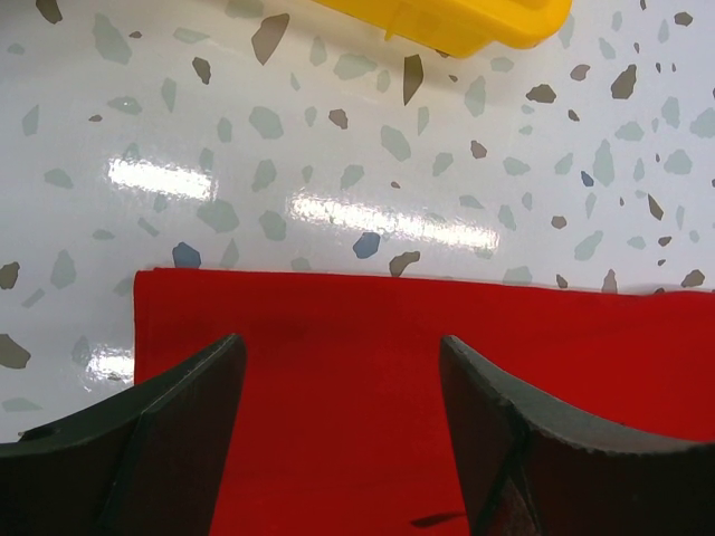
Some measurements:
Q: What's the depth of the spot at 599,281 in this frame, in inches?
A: 10.4 in from the camera.
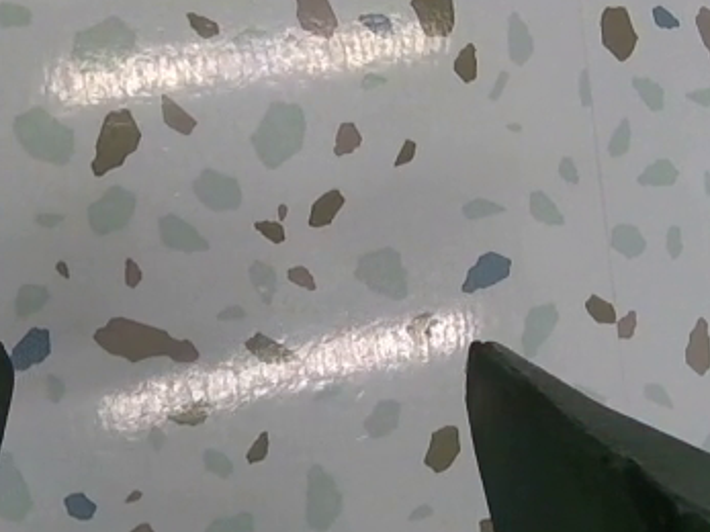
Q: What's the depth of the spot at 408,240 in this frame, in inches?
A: 10.3 in from the camera.
